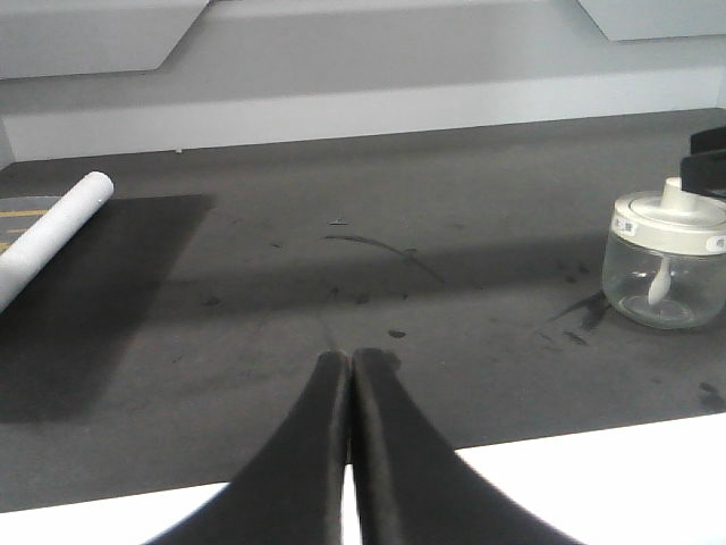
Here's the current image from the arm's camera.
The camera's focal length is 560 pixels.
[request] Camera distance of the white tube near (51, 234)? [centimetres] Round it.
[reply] Around 55 centimetres
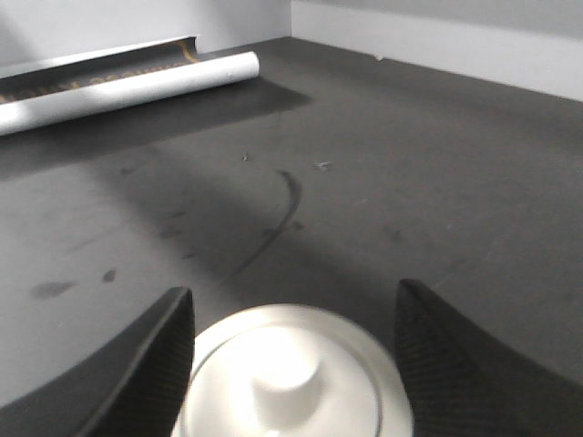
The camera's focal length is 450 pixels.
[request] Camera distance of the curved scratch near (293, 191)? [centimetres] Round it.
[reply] Around 42 centimetres
